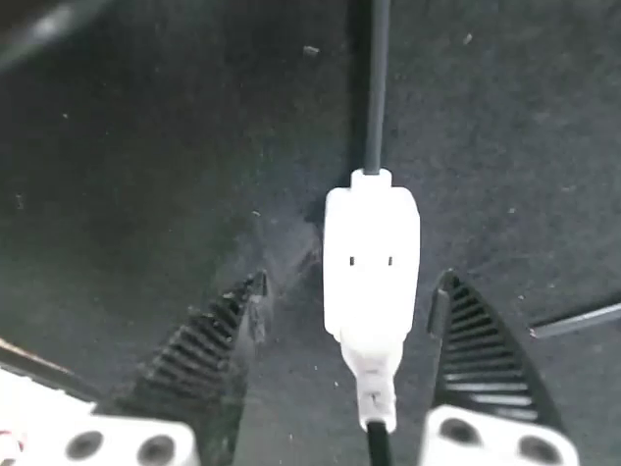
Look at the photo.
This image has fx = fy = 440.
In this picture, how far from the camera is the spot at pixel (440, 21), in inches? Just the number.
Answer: 4.7
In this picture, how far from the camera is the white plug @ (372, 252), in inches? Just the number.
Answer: 5.1
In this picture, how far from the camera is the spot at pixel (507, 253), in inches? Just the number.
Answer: 6.1
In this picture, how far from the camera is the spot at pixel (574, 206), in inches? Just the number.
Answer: 5.8
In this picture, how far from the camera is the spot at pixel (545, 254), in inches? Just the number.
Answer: 6.1
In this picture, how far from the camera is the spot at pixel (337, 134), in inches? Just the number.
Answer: 5.3
